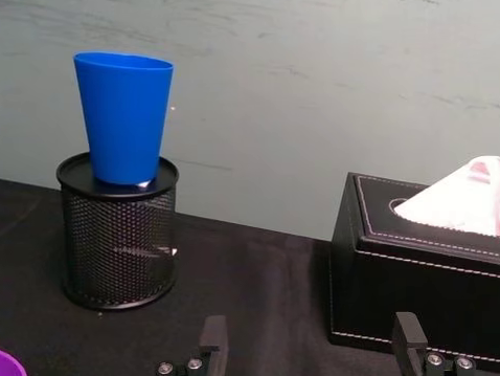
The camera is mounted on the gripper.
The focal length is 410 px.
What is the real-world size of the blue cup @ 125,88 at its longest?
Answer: Roughly 9.4 cm.
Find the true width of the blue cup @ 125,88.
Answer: About 5.0 cm.
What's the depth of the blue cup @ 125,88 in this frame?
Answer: It's about 25.2 cm away.
